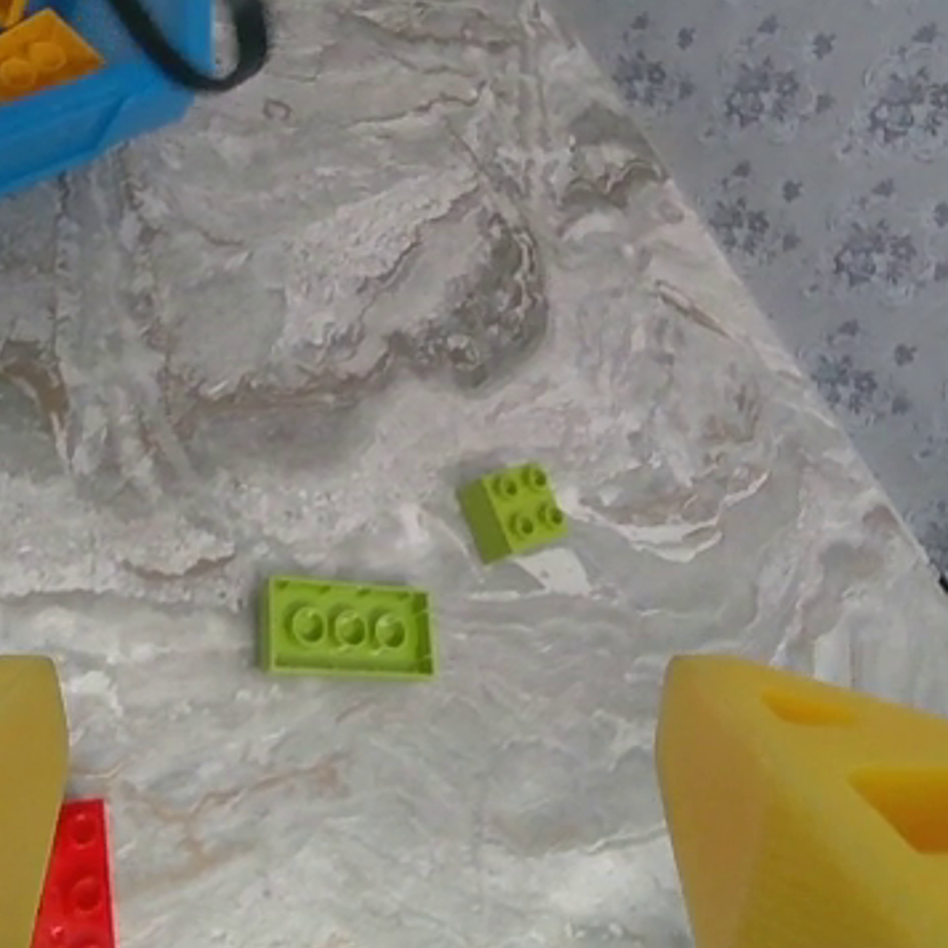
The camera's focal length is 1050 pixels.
<question>If each object's y is its pixel distance from the top edge of the image, which is farther from zero, the red brick located at (78,880) or the small lime brick located at (512,512)?</question>
<answer>the red brick</answer>
<question>Someone sharing the camera's viewpoint is told to glance toward the red brick located at (78,880). With 12 o'clock straight ahead, should they glance nearer 3 o'clock or 9 o'clock?</question>
<answer>9 o'clock</answer>
<question>If the image were flipped vertically, which would be further left, the long lime brick located at (344,627) or the small lime brick located at (512,512)?</question>
<answer>the long lime brick</answer>
<question>Trimming the picture strip by strip from its top, does the red brick located at (78,880) survive longer than the small lime brick located at (512,512)?</question>
<answer>yes</answer>
<question>Which edge should a side-to-side scan start from, right or left, if the red brick located at (78,880) is meant to come ahead of the small lime brick located at (512,512)?</question>
<answer>left</answer>
<question>Advising a photographer using on-camera flash on two matching objects: which risks being overexposed, the small lime brick located at (512,512) or the red brick located at (78,880)?</question>
<answer>the red brick</answer>
